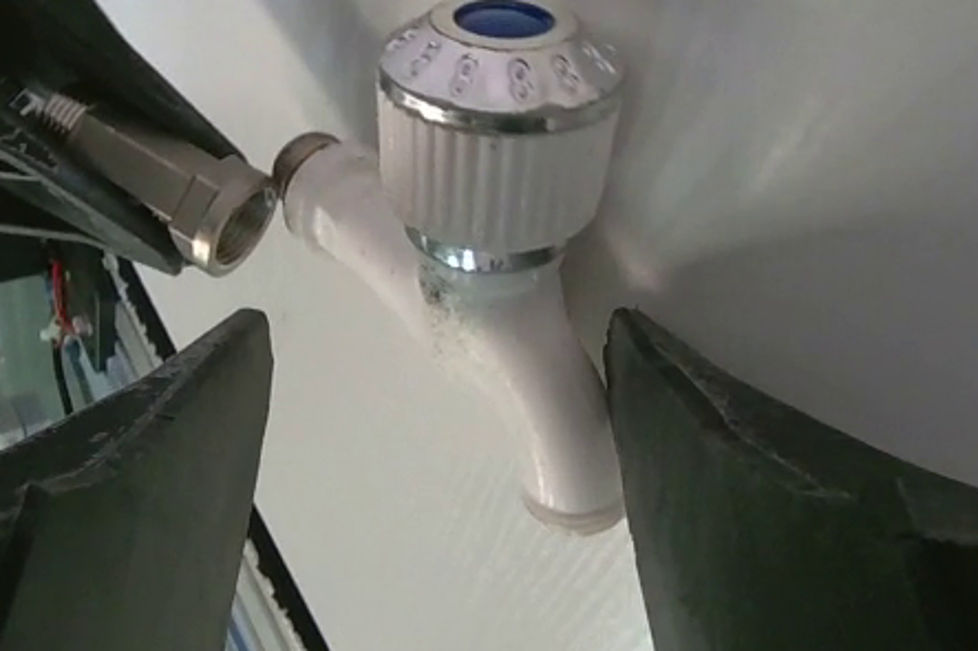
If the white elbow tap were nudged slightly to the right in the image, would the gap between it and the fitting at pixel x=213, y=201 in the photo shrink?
no
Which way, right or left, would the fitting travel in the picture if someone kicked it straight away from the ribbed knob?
left
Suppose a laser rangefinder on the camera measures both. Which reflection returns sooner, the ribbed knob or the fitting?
the ribbed knob
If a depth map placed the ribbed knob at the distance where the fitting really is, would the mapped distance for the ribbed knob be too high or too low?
too high
